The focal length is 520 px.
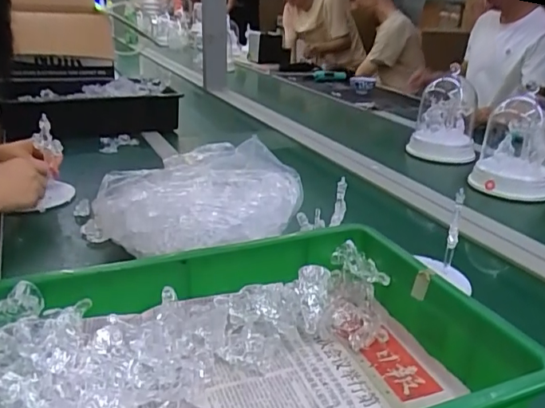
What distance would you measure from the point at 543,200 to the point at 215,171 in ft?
2.097

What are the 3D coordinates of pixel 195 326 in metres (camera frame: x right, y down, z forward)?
(-0.072, 0.114, 0.483)

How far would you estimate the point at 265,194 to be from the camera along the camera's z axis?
0.658 m

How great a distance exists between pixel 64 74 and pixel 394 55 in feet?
4.026

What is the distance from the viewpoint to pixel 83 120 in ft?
3.904

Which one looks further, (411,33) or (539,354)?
(411,33)

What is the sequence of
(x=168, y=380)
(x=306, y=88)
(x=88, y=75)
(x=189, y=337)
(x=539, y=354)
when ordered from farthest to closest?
(x=306, y=88), (x=88, y=75), (x=189, y=337), (x=168, y=380), (x=539, y=354)

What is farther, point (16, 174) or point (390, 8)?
point (390, 8)

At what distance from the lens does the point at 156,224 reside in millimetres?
622

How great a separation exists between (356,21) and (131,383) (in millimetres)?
2091

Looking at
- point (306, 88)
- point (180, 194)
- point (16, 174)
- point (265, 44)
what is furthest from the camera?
point (265, 44)

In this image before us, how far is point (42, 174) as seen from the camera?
80.3cm

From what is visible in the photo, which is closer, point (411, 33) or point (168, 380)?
point (168, 380)

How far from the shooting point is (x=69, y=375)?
0.396 meters

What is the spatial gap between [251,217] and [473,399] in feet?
1.204

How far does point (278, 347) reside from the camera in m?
0.503

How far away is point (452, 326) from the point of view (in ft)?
1.530

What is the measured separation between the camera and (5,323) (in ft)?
1.434

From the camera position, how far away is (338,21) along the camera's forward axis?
7.416ft

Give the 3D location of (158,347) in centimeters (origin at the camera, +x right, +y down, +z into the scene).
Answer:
(-9.9, 12.5, 45.3)

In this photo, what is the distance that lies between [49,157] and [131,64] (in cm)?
108.8

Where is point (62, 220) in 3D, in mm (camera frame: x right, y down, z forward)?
(-329, 26, 816)

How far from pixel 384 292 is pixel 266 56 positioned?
5.914ft
